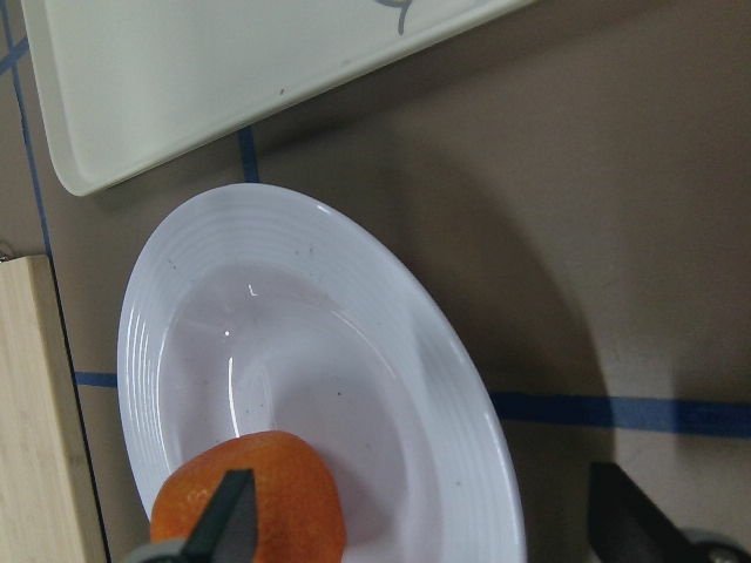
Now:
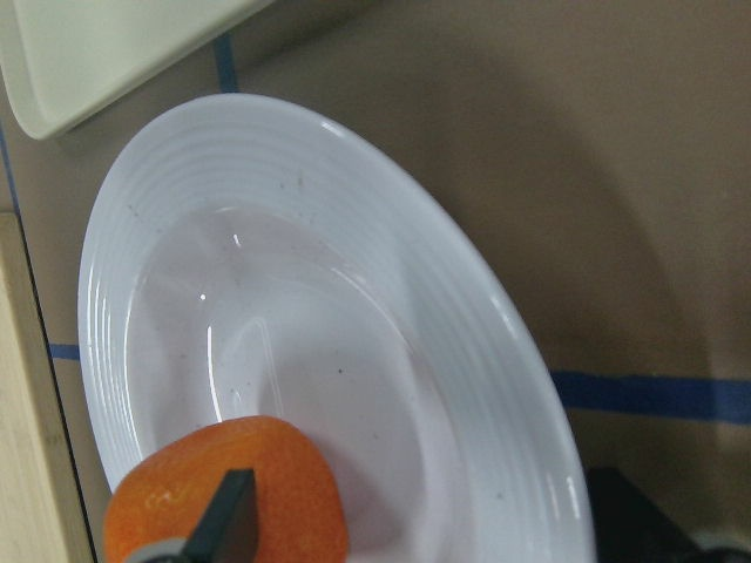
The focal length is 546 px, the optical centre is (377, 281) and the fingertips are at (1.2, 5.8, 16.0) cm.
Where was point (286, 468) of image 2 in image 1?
[297, 471]
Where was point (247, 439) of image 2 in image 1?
[265, 448]
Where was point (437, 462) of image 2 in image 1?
[415, 465]
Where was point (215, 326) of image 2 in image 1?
[235, 357]
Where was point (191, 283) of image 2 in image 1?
[216, 322]
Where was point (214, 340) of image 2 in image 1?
[233, 369]
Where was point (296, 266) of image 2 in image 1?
[303, 310]
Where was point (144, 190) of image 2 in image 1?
[182, 249]
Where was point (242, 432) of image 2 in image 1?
[261, 442]
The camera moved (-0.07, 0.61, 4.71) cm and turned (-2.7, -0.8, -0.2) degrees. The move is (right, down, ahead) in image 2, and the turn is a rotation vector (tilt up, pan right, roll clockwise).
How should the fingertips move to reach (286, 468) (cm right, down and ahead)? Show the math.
In image 1: (297, 471)
Lens distortion: small
Corrected for the turn = (297, 471) rotated by (2.7, 0.8, 0.2) degrees = (305, 442)
Disparity in y = 442 - 468 = -26 px
Pixels from centre = 442 - 281 = 161 px
Depth = (focal length * move down - pixels from centre * move ahead) / disparity = (546 * 0.61 - 161 * 4.71) / (-26) = (333.06 - 758.31) / (-26) = -425.25 / (-26) = 16.4 cm
Right of the camera = (x - centre x) * depth / focal length = (286 - 377) * 16.4 / 546 = -2.7 cm
Down from the camera = (y - centre y) * depth / focal length = (468 - 281) * 16.4 / 546 = 5.6 cm
Offset = (right, down, depth) - fingertips = (-2.7, 5.6, 16.4) - (1.2, 5.8, 16.0) = (-3.9, -0.2, 0.4) cm
Between the fingers? maybe
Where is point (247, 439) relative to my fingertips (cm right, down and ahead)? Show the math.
In image 1: (265, 448)
Lens distortion: small
Corrected for the turn = (265, 448) rotated by (2.7, 0.8, 0.2) degrees = (274, 419)
Disparity in x = 274 - 247 = 27 px
Pixels from centre = 274 - 377 = -103 px
Depth = (focal length * move right - pixels from centre * move ahead) / disparity = (546 * (-0.07) - (-103) * 4.71) / 27 = (-38.22 - (-485.13)) / 27 = 446.91 / 27 = 16.6 cm
Right of the camera = (x - centre x) * depth / focal length = (247 - 377) * 16.6 / 546 = -4.0 cm
Down from the camera = (y - centre y) * depth / focal length = (439 - 281) * 16.6 / 546 = 4.8 cm
Offset = (right, down, depth) - fingertips = (-4.0, 4.8, 16.6) - (1.2, 5.8, 16.0) = (-5.2, -1.0, 0.6) cm
Between the fingers? no
